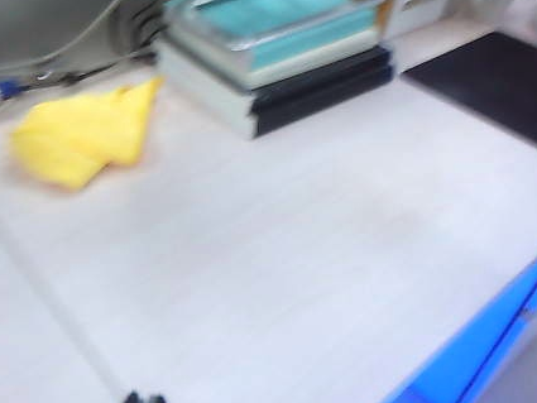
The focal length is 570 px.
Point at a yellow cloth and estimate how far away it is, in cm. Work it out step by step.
Pixel: (68, 138)
Endpoints: (17, 155), (146, 127)
Size in pixels = √((146 − 17)² + (155 − 127)²) = 132 px
Real size ≈ 15.4 cm
Depth = focal length × real size ÷ size in pixels = 570 × 15.4 ÷ 132 = 66.5 cm
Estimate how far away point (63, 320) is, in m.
0.489
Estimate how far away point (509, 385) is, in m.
1.359
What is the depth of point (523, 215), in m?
0.650
